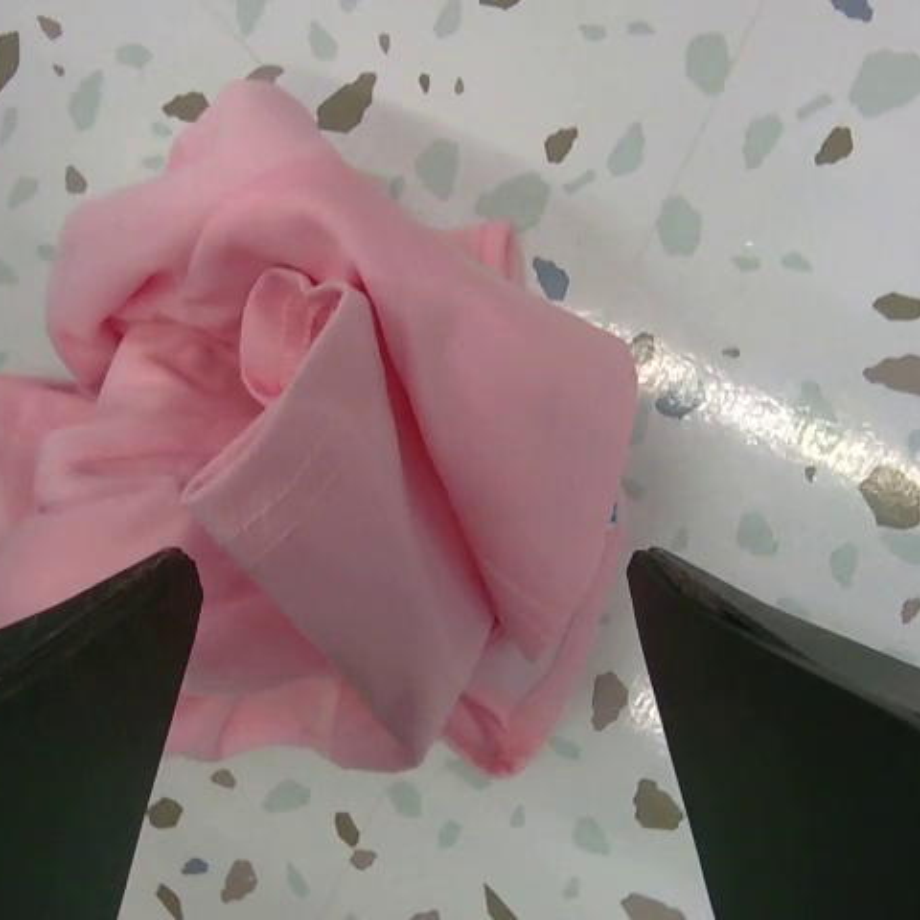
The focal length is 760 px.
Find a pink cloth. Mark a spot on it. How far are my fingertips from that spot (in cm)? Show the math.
Where the fingertips would meet: pixel (410, 562), depth ≈ 14.9 cm
Pink cloth: pixel (328, 401), depth ≈ 15.3 cm
Forward = object depth − fingertip depth = 15.3 − 14.9 = 0.4 cm
Right of the fingertips ≈ -1.7 cm
Down from the fingertips ≈ -3.2 cm
Distance = √(forward² + right² + down²) = √(0.4² + (-1.7)² + (-3.2)²) = 3.6 cm
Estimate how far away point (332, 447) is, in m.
0.155
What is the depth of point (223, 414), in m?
0.206
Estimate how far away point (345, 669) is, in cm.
17.6
